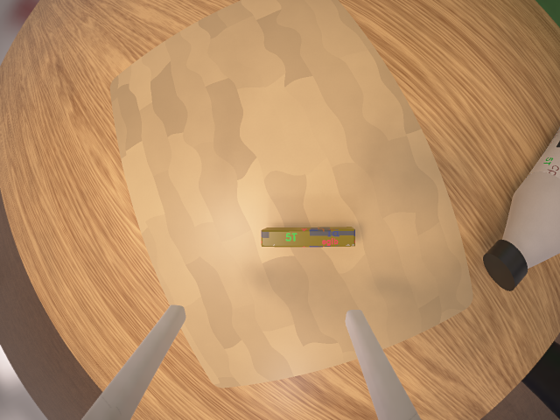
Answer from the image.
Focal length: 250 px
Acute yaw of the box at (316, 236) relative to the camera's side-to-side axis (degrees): 1
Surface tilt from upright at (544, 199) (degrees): 35
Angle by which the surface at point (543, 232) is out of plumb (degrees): 58
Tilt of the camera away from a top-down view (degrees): 9
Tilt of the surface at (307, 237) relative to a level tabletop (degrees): 0
